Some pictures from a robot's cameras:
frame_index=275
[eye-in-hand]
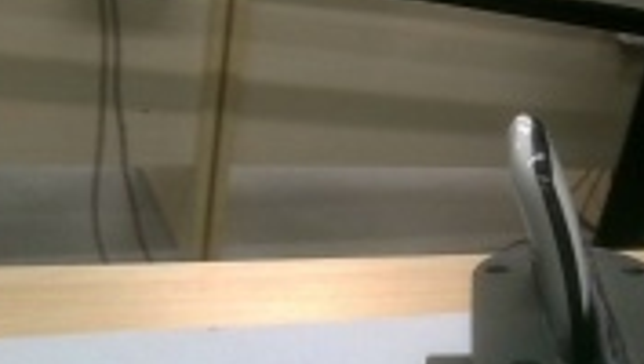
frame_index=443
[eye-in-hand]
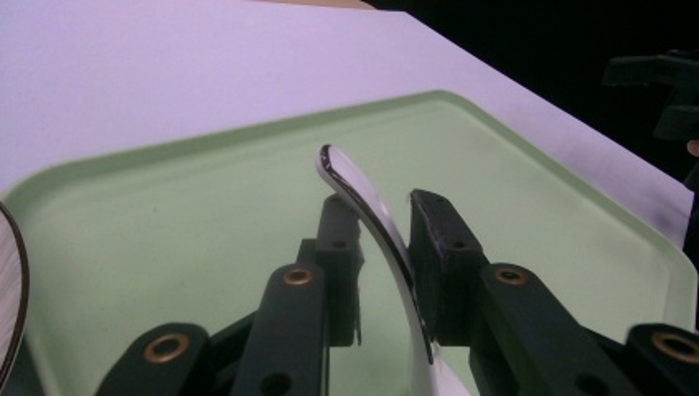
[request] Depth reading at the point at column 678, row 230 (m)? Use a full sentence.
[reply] In this image, the depth of the point at column 678, row 230 is roughly 0.35 metres.
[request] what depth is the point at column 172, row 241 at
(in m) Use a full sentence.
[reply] The point at column 172, row 241 is at a depth of 0.16 metres.
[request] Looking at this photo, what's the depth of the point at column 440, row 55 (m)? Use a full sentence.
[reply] From the viewpoint of this photo, the point at column 440, row 55 is 0.51 metres away.
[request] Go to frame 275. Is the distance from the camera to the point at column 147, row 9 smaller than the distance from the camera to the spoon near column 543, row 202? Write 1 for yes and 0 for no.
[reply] 0
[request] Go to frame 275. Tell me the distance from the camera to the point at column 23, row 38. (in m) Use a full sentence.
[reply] The scene depth at the point at column 23, row 38 is 1.37 metres.
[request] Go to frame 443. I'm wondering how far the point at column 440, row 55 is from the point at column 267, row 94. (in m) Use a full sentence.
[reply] The direct distance between the point at column 267, row 94 and the point at column 440, row 55 works out to 0.32 metres.
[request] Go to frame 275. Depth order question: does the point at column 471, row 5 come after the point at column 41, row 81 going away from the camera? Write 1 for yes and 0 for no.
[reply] 0
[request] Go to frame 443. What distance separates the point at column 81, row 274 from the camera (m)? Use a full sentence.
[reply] The distance from the camera to the point at column 81, row 274 comes out to 0.14 metres.
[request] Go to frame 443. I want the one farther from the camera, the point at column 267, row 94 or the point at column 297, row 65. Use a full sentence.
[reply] Between the point at column 267, row 94 and the point at column 297, row 65, the more distant from the lens is the point at column 297, row 65.
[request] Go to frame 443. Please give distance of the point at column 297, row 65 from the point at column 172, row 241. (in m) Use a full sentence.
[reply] The point at column 297, row 65 and the point at column 172, row 241 sit about 0.23 metres from each other.
